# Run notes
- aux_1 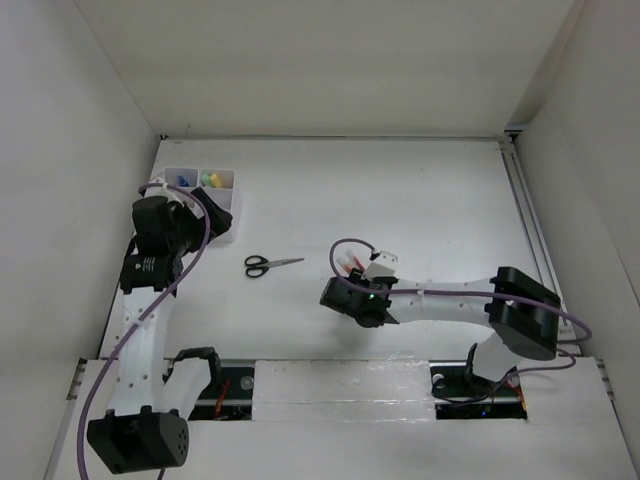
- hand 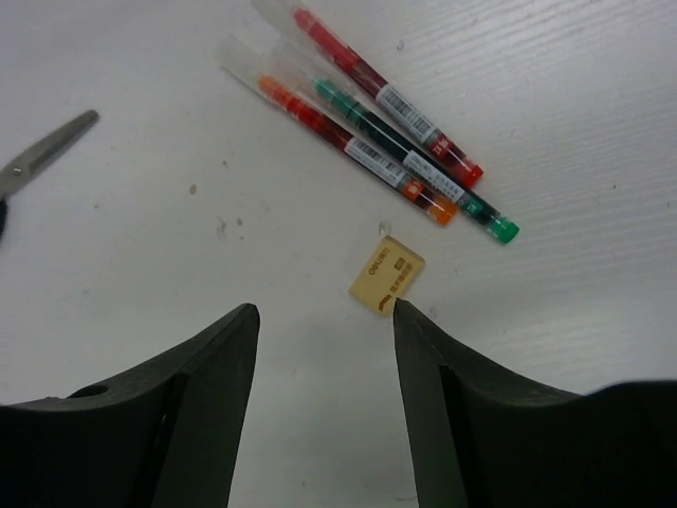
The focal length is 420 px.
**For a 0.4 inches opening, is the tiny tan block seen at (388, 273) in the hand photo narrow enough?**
no

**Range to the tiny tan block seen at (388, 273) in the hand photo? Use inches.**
7.6 inches

